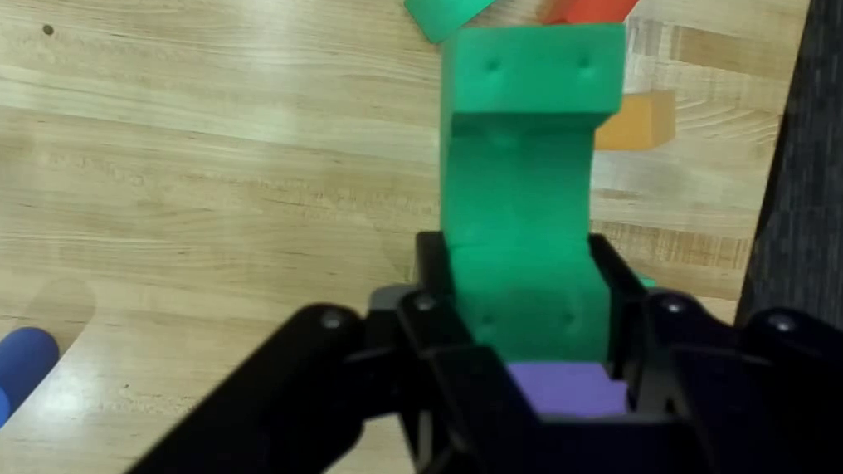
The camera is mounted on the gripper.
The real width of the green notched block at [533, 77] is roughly 1.5 inches.
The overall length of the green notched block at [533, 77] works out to 3.0 inches.
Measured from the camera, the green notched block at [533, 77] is 5.4 inches away.
